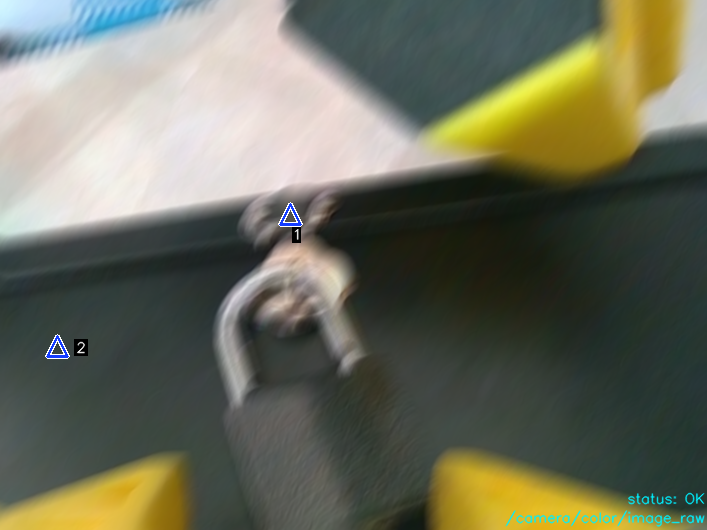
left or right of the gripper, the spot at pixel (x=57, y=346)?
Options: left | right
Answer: left
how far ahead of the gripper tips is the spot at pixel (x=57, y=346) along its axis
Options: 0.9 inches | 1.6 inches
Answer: 1.6 inches
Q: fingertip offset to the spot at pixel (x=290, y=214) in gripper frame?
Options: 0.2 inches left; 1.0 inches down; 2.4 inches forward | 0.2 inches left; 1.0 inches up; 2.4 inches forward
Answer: 0.2 inches left; 1.0 inches up; 2.4 inches forward
